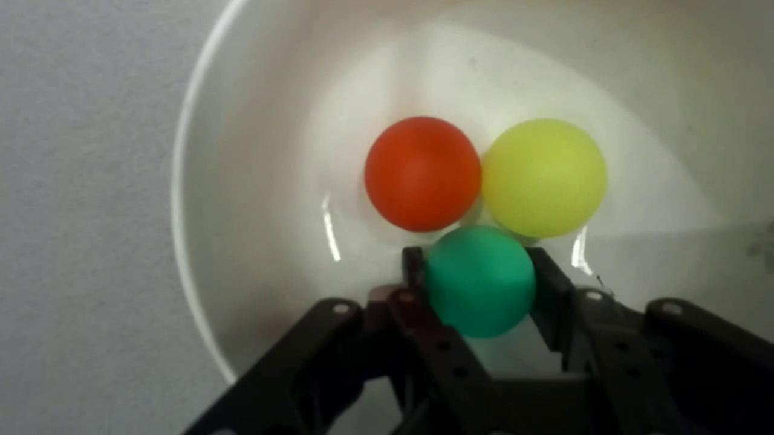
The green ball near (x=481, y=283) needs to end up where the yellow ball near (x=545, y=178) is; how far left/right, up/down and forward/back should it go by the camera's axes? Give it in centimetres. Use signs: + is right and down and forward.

[+1.9, -3.3, -0.3]

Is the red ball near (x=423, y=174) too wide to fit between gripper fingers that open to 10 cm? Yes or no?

no

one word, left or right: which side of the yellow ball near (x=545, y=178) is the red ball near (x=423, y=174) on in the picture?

left

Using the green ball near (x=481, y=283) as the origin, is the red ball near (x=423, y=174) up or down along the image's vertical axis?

up

